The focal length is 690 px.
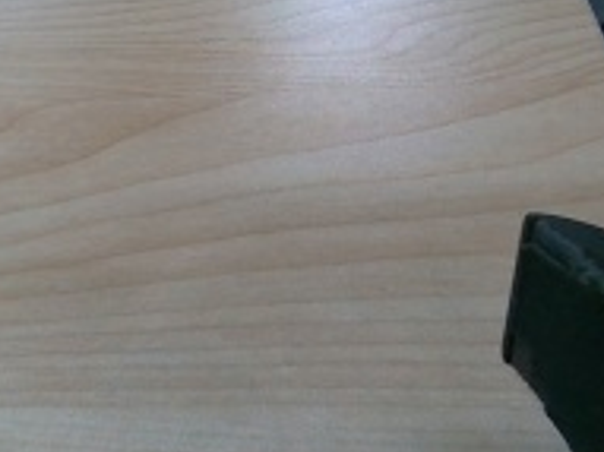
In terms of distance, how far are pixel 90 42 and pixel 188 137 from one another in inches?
2.07

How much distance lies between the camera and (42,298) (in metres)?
0.141

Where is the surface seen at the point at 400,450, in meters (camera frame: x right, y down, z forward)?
(0.016, 0.038, 0.122)

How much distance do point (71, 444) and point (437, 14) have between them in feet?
0.464

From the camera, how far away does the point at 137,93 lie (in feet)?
0.584

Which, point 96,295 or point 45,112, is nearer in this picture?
point 96,295

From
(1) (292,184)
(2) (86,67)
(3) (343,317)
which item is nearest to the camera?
(3) (343,317)

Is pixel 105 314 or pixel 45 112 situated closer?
pixel 105 314

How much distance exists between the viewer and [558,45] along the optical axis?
18.1 centimetres

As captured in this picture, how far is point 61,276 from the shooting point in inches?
5.66

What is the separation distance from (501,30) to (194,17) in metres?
0.083

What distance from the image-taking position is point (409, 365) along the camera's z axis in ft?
0.431

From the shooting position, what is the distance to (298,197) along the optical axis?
0.509ft

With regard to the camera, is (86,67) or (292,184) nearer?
(292,184)

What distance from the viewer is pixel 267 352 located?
0.133m

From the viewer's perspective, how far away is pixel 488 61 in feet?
0.586

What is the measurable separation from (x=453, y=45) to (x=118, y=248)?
99 mm

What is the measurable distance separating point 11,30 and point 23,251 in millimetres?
88

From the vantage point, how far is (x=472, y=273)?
0.143 m

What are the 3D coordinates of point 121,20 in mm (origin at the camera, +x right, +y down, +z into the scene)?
(-54, -62, 199)

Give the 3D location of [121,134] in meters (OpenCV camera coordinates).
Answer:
(-0.046, -0.023, 0.169)

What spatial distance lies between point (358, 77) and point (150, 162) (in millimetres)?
57

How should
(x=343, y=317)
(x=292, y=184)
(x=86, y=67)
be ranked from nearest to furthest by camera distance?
(x=343, y=317) < (x=292, y=184) < (x=86, y=67)
